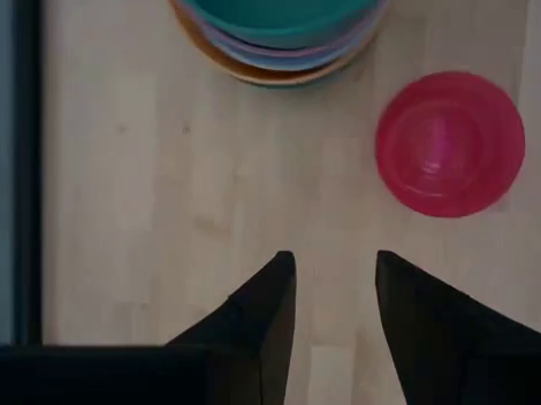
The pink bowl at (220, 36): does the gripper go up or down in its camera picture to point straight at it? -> Up.
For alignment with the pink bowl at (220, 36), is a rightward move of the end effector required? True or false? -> False.
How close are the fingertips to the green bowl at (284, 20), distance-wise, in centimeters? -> About 16.9 cm.
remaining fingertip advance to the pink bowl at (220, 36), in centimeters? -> About 15.2 cm.
